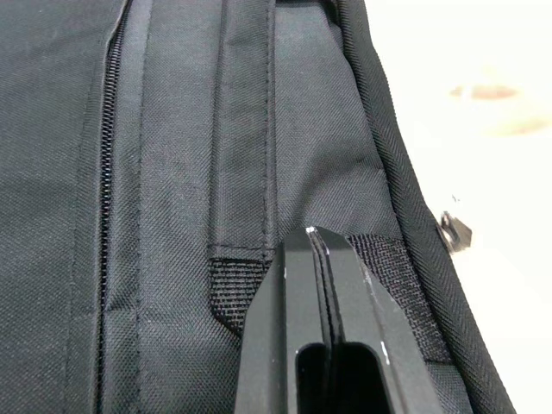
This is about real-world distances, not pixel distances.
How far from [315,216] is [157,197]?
1.84 inches

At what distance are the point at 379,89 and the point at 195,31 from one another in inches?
2.92

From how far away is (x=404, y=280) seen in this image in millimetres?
98

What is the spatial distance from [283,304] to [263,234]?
0.115 feet

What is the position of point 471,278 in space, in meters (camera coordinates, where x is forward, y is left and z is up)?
(0.108, -0.063, -0.023)

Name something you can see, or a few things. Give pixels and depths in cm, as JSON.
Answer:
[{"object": "handle strap", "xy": [246, 129], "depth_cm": 11.3}]

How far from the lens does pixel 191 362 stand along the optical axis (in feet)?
0.258

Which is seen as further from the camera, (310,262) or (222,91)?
(222,91)

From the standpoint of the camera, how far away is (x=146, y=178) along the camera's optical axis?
0.327ft

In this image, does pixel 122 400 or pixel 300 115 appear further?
pixel 300 115

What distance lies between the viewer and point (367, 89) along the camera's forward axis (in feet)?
0.419

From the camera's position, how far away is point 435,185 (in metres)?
0.124

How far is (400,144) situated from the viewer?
118mm

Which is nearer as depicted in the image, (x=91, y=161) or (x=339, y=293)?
(x=339, y=293)

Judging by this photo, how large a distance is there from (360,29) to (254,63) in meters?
0.050

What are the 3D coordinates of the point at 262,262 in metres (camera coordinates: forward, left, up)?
(0.094, 0.004, -0.016)

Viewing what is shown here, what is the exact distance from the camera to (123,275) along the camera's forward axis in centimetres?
8.7

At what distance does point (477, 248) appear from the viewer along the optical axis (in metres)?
0.112
